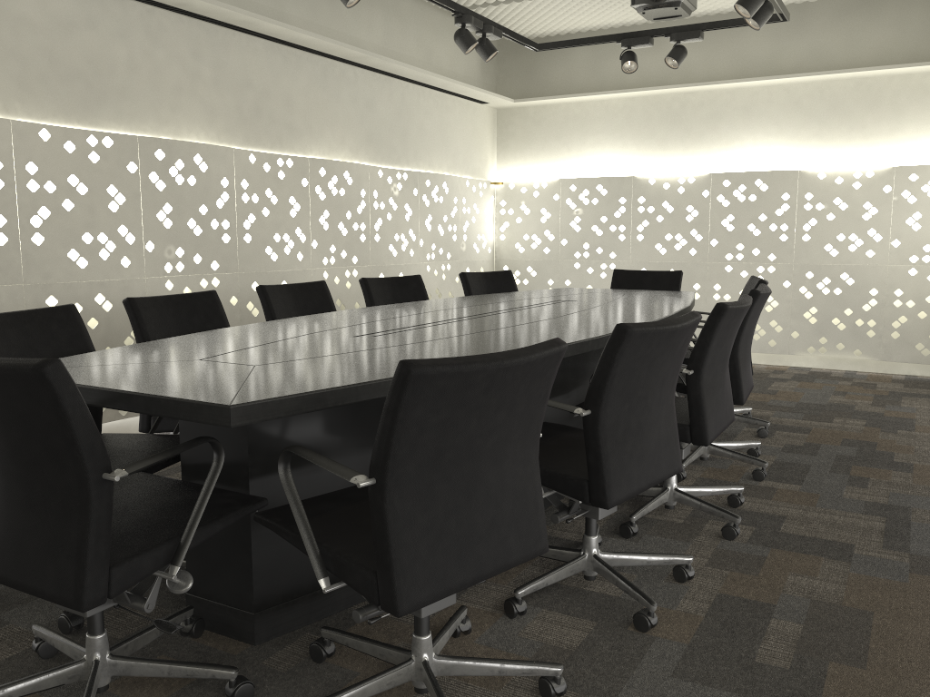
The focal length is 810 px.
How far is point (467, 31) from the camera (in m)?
4.08
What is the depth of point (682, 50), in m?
4.41
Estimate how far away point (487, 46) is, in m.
4.27
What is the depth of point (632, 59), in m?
4.53
